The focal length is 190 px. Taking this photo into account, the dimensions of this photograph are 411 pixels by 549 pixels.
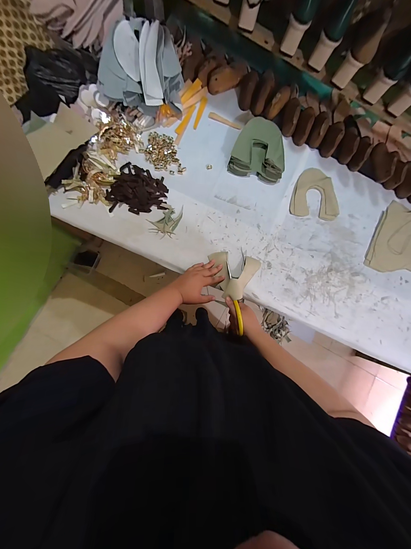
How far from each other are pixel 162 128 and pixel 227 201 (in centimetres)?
31.8

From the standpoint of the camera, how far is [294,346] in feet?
4.419

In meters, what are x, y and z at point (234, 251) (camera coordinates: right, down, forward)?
(0.088, -0.070, 0.585)

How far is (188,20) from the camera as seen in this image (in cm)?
80.6

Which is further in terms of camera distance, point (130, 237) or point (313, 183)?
point (313, 183)

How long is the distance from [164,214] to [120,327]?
0.356 meters

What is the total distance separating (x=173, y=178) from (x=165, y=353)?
0.523 m

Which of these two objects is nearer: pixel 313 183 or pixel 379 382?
pixel 313 183

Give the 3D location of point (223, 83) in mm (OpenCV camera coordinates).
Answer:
(57, -618, 616)

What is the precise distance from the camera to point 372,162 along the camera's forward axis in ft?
2.197

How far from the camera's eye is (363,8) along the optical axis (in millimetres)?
624

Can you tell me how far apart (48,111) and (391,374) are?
7.391 feet

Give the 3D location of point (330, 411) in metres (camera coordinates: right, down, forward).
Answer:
(0.238, 0.260, 0.360)

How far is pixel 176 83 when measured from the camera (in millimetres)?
539

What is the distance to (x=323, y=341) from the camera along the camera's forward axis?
1.388m

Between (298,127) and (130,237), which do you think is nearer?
(130,237)

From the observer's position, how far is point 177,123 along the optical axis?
0.619 metres

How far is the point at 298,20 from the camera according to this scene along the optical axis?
0.492 metres

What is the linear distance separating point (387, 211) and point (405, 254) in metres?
0.157

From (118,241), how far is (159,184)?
214 millimetres

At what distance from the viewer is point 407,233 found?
2.081 feet
